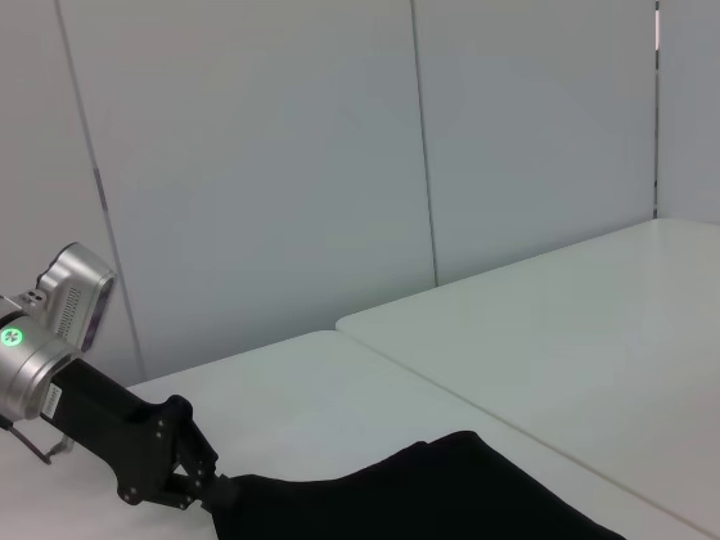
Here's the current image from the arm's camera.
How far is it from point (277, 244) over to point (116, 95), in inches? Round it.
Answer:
About 10 in apart.
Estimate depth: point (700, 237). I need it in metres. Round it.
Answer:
Roughly 1.09 m from the viewpoint.
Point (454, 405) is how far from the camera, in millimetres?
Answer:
I'd say 705 mm.
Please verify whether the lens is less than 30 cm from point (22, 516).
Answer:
no
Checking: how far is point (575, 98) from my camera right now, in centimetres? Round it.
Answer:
The camera is 108 cm from point (575, 98).
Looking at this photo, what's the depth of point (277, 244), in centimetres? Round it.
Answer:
About 95 cm from the camera.
